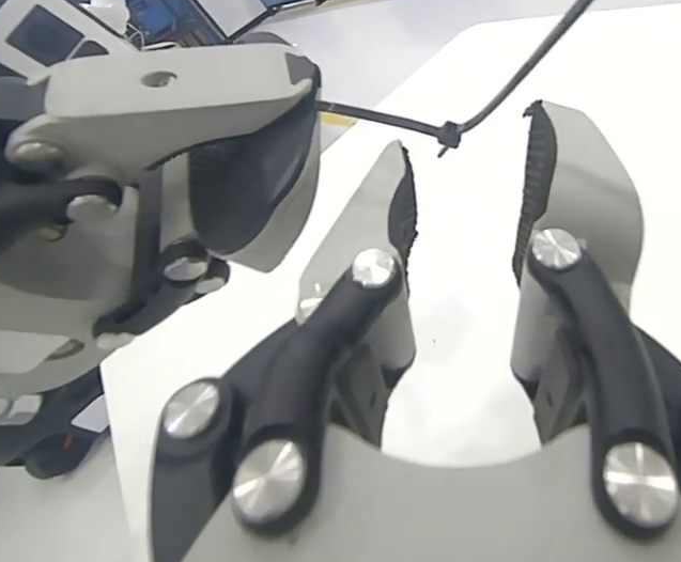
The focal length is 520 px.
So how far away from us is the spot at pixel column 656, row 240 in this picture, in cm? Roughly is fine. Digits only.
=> 25
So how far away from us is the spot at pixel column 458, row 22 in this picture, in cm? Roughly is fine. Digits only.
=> 221
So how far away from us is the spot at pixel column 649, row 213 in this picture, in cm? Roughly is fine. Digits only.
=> 26
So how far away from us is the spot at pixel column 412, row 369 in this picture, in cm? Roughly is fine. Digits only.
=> 31
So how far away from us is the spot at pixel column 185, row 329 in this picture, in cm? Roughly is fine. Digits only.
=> 51
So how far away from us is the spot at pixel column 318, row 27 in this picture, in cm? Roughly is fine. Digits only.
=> 366
